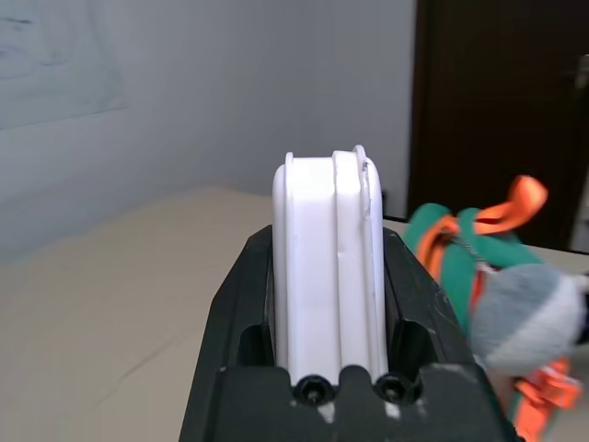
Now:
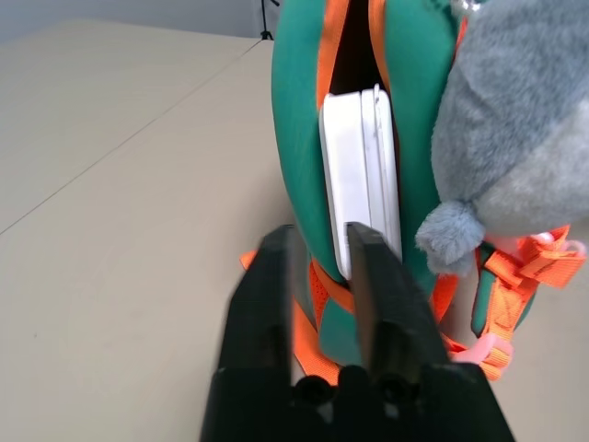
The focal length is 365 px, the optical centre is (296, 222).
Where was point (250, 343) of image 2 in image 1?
on the gripper
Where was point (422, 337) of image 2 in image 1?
on the gripper
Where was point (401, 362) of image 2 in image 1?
on the gripper
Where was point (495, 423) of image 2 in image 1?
on the gripper
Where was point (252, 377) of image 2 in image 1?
on the gripper
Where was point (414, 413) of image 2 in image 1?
on the gripper
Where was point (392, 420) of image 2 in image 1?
on the gripper
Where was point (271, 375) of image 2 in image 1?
on the gripper
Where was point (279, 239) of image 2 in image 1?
on the gripper
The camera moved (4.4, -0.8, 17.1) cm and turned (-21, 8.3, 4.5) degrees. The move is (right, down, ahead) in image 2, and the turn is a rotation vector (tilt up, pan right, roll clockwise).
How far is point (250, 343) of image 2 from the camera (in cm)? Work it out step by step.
Same point in image 1: it moves with the camera, so can't triangulate
Depth ≈ 7.6 cm
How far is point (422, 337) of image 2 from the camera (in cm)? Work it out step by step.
Same point in image 1: it moves with the camera, so can't triangulate
Depth ≈ 7.6 cm
